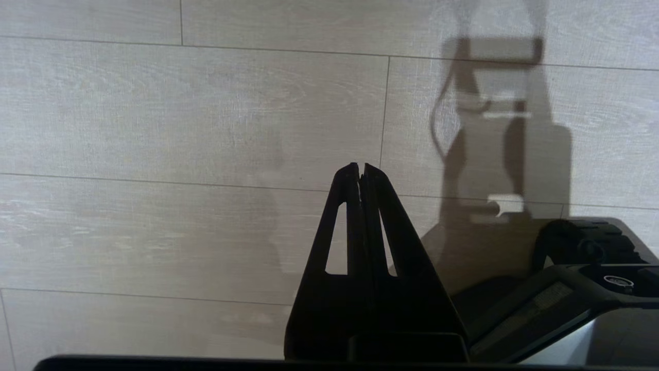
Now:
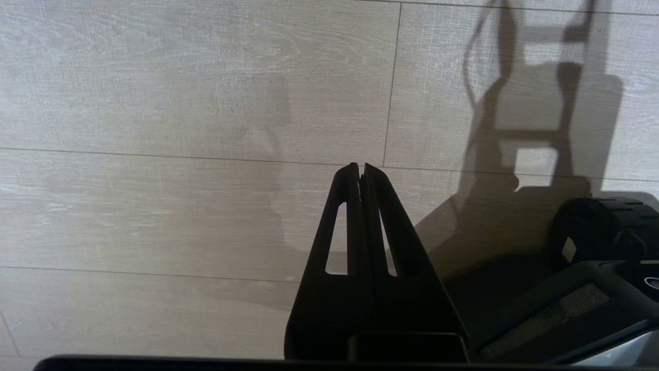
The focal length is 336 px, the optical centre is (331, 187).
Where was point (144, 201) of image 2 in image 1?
[161, 224]
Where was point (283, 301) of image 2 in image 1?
[285, 325]
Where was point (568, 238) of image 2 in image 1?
[547, 256]
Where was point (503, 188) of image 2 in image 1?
[486, 213]
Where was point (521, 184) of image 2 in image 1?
[502, 210]
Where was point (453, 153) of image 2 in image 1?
[439, 181]
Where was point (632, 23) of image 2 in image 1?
[578, 74]
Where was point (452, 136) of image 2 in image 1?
[437, 166]
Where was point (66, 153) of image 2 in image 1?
[96, 180]
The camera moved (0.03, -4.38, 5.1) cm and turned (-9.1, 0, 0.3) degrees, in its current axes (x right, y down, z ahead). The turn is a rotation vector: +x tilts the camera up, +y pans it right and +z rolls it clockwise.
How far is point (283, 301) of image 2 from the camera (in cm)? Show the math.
Match in image 1: (285, 325)
Lens distortion: small
Corrected for the turn = (285, 325) rotated by (9.1, 0, -0.3) degrees = (288, 266)
Disparity in y = 266 - 301 = -35 px
Pixels from centre = 266 - 187 = 79 px
Depth = (focal length * move down - pixels from centre * move ahead) / disparity = (336 * (-4.38) - 79 * 5.1) / (-35) = (-1471.68 - 402.9) / (-35) = -1874.58 / (-35) = 53.6 cm
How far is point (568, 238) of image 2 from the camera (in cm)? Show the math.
Match in image 1: (547, 256)
Lens distortion: small
Corrected for the turn = (547, 256) rotated by (9.1, 0, -0.3) degrees = (543, 201)
Disparity in y = 201 - 238 = -37 px
Pixels from centre = 201 - 187 = 14 px
Depth = (focal length * move down - pixels from centre * move ahead) / disparity = (336 * (-4.38) - 14 * 5.1) / (-37) = (-1471.68 - 71.4) / (-37) = -1543.08 / (-37) = 41.7 cm
